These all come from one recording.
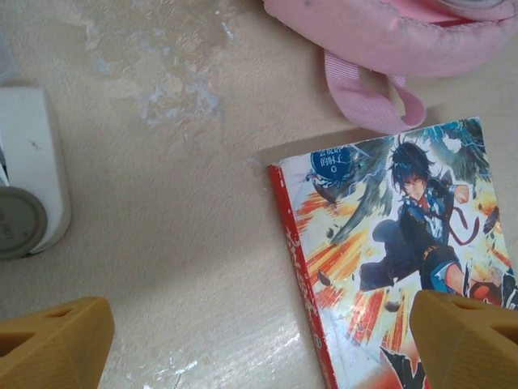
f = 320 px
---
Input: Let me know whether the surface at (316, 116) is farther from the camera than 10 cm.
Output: Yep.
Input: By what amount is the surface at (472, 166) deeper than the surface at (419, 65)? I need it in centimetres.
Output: Approx. 3.5 cm.
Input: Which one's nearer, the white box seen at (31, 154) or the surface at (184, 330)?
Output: The white box seen at (31, 154).
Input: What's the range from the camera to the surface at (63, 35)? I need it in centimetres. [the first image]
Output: Approx. 14.6 cm.
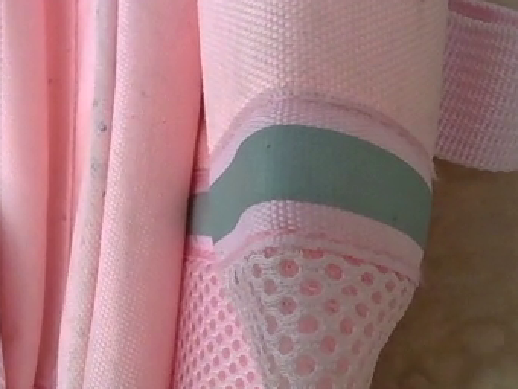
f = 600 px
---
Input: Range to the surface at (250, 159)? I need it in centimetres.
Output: Approx. 8.2 cm.
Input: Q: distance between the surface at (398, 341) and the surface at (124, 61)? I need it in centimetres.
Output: Approx. 10.0 cm.
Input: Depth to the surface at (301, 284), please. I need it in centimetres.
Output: Approx. 7.4 cm.
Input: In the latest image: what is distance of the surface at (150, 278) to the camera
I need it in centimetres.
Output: Approx. 11.3 cm.
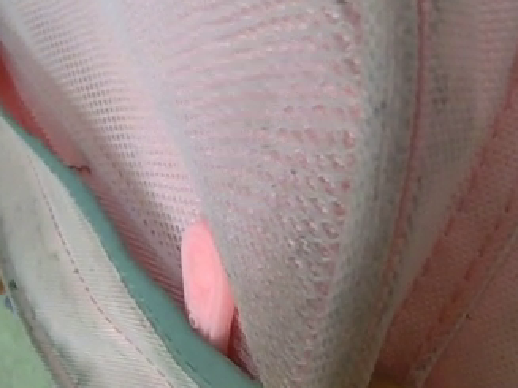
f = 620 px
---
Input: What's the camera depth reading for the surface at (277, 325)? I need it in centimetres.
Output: Approx. 7.8 cm.
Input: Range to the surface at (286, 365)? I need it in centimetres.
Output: Approx. 7.7 cm.
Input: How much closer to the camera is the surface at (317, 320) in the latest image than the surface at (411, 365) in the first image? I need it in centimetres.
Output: 10.8 cm.
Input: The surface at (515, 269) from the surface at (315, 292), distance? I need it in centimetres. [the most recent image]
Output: Approx. 4.2 cm.
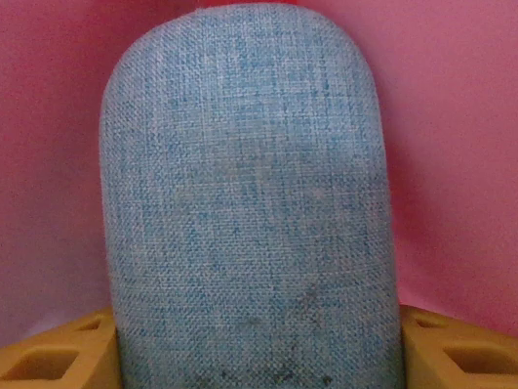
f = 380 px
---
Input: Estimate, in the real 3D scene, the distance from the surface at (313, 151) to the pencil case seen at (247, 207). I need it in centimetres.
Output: Approx. 1.5 cm.
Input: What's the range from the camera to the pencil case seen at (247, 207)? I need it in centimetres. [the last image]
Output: Approx. 6.6 cm.
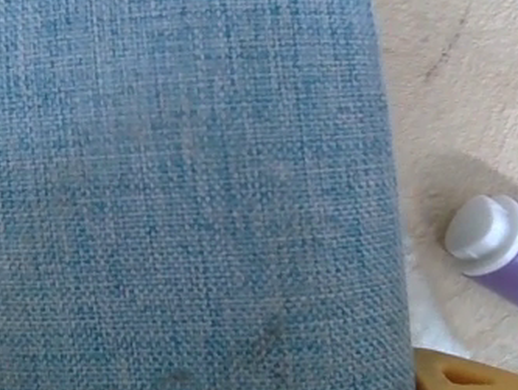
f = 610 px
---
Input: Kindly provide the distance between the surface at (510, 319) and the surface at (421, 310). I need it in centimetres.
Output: Approx. 1.8 cm.
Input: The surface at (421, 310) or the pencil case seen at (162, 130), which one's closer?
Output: The pencil case seen at (162, 130).
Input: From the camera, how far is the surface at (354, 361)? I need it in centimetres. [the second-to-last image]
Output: Approx. 6.7 cm.
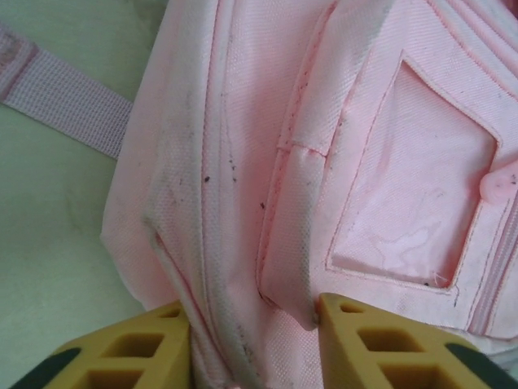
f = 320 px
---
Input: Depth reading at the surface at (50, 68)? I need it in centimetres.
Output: Approx. 11.3 cm.
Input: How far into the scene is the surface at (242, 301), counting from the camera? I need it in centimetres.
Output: Approx. 7.7 cm.
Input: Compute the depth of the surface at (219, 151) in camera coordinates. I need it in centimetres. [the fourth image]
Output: Approx. 6.5 cm.
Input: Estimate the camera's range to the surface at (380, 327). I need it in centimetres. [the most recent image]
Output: Approx. 7.2 cm.
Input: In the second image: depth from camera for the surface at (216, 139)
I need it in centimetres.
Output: Approx. 9.3 cm.
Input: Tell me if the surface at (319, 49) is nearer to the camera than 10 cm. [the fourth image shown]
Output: Yep.
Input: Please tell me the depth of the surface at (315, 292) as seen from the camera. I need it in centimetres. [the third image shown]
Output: Approx. 7.3 cm.
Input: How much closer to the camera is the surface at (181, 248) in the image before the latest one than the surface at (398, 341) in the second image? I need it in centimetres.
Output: 8.6 cm.
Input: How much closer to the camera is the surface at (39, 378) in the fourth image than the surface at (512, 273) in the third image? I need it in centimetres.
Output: 3.3 cm.
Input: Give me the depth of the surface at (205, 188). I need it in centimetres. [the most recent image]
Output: Approx. 7.2 cm.
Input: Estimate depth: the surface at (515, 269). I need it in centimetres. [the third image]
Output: Approx. 9.7 cm.
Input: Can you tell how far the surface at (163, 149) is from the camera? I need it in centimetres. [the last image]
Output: Approx. 7.2 cm.
